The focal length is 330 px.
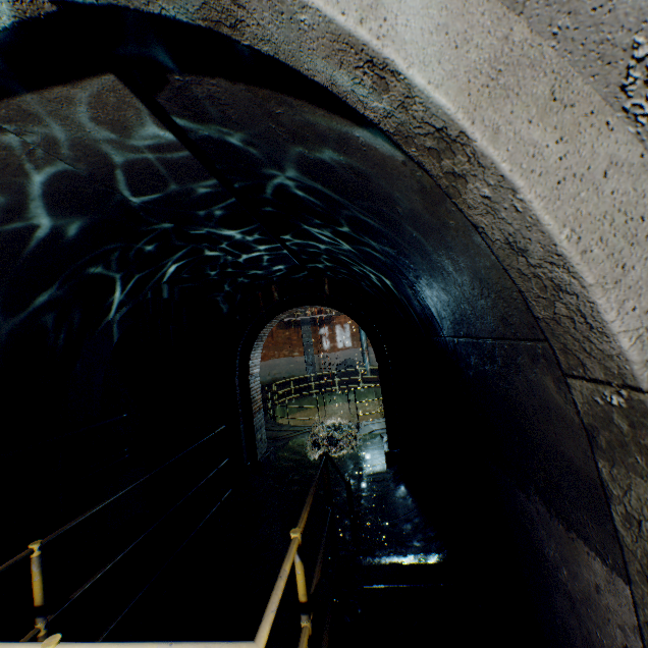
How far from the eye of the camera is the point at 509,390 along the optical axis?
1.88m

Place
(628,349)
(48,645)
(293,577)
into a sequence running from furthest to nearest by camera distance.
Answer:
(293,577) > (48,645) > (628,349)

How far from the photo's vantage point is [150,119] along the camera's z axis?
74.7 inches

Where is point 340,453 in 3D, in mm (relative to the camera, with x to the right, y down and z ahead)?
(476, 3770, 9427)

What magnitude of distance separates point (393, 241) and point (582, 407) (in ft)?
6.47

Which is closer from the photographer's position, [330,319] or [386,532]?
[386,532]

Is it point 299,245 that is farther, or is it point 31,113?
point 299,245

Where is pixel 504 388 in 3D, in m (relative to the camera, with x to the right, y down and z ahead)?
(1.08, 0.39, 1.95)

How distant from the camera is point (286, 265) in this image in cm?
584

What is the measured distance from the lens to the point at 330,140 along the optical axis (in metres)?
1.76

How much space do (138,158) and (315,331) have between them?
20.6 meters

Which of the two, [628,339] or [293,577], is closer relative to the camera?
[628,339]

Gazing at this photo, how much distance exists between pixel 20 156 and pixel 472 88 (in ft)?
9.28

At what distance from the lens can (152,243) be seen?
12.5 ft

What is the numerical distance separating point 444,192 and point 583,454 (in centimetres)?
119

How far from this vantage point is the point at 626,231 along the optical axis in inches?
24.4

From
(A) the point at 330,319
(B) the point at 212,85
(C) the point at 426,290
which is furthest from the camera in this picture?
(A) the point at 330,319

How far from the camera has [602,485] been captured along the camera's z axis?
33.3 inches

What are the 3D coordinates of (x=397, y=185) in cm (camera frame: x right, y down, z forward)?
(39, -72, 172)

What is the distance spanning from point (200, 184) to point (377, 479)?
675 centimetres

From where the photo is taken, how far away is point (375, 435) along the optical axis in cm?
1014

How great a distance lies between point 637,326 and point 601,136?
371 mm

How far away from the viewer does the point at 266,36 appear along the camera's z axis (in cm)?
93
